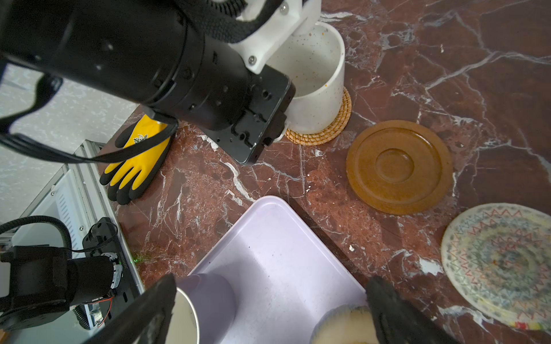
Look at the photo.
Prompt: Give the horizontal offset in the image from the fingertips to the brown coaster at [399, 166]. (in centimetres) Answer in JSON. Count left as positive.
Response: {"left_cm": -15.6}

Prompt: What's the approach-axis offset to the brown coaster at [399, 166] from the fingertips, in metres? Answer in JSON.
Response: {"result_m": 0.151}

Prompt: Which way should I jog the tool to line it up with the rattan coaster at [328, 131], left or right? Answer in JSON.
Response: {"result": "right"}

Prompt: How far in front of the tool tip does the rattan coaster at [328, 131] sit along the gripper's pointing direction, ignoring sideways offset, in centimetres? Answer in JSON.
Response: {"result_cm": 20.7}

